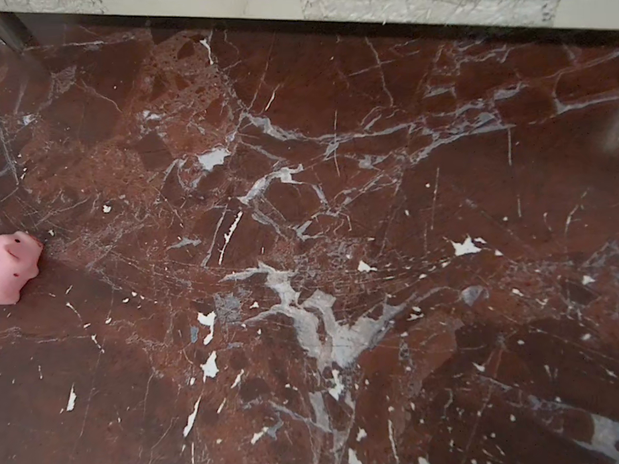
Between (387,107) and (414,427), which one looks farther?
(387,107)

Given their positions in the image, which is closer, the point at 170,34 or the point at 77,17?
the point at 170,34

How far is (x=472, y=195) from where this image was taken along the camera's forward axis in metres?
0.246

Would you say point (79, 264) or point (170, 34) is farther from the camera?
point (170, 34)

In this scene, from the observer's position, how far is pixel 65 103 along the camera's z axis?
1.094ft

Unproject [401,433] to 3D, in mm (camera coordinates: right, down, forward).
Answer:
(39, 84, 206)

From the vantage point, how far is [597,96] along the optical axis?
25.7 cm

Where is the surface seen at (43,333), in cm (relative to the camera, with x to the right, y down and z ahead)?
(-16.3, 5.8, 25.6)

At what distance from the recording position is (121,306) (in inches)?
10.00

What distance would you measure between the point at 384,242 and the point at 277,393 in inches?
3.58

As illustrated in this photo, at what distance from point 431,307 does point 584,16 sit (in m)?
0.136

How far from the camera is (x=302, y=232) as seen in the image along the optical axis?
0.254 metres

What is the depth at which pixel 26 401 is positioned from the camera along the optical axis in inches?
9.46

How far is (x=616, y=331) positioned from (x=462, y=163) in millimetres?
100

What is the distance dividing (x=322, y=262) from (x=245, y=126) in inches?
4.13

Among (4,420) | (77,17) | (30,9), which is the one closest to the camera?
(4,420)

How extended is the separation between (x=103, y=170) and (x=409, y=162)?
202mm

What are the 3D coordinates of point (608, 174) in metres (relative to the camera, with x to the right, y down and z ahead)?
(0.143, -0.026, 0.239)

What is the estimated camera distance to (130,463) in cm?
21.8

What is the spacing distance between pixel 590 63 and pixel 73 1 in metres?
0.315

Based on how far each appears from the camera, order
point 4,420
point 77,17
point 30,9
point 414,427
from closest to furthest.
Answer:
point 414,427, point 4,420, point 30,9, point 77,17

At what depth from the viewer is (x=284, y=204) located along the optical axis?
263 millimetres

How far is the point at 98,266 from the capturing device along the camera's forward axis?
0.879 feet
